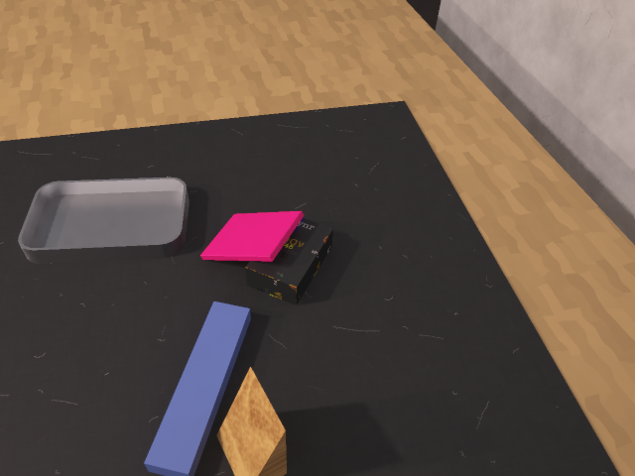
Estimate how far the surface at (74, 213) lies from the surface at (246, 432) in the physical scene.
approx. 25.9 cm
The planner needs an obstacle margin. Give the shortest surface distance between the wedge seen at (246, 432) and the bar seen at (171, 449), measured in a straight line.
approx. 0.5 cm
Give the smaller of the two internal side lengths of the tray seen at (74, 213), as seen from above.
approx. 7.5 cm
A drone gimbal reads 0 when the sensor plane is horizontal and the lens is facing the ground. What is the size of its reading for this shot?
approx. 42°
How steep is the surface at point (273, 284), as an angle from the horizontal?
approx. 89°
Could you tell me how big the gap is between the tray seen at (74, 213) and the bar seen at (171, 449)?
approx. 6.7 cm
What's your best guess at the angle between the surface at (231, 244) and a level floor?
approx. 27°
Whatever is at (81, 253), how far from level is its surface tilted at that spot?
approx. 89°
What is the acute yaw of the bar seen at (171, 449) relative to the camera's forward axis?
approx. 10°
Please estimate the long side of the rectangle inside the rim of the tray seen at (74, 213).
approx. 12.0 cm
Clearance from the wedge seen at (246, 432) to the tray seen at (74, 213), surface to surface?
approx. 15.2 cm
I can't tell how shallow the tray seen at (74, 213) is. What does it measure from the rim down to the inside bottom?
approx. 1.4 cm
